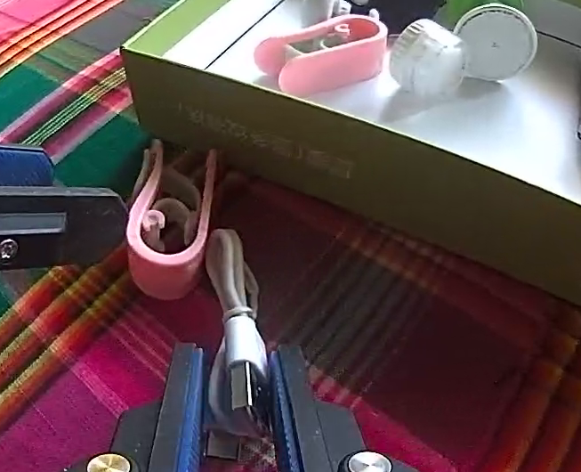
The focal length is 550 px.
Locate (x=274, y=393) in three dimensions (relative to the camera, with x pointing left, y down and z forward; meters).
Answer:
(0.003, 0.031, 0.104)

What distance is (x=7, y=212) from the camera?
0.105 m

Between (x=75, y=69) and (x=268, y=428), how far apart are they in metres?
0.184

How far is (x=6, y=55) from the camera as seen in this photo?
0.763 ft

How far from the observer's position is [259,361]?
0.115 meters

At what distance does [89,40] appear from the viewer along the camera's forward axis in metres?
0.234

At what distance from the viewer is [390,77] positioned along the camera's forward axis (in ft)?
0.668

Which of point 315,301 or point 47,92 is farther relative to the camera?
point 47,92

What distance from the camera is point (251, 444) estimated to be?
0.121m

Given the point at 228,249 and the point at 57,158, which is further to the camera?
the point at 57,158

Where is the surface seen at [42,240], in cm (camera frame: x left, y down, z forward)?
(5.3, 0.1, 10.8)

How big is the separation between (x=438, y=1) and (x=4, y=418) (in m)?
0.222

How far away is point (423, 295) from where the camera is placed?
5.81 inches

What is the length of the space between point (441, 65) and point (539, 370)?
10.6cm

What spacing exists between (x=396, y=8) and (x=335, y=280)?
0.419 feet

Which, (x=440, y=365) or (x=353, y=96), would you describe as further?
(x=353, y=96)

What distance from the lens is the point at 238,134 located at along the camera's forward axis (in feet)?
0.529

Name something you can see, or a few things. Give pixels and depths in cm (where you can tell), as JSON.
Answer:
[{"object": "coiled white USB cable", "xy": [238, 329]}, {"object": "green-walled white box", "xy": [491, 240], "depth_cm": 14.1}]
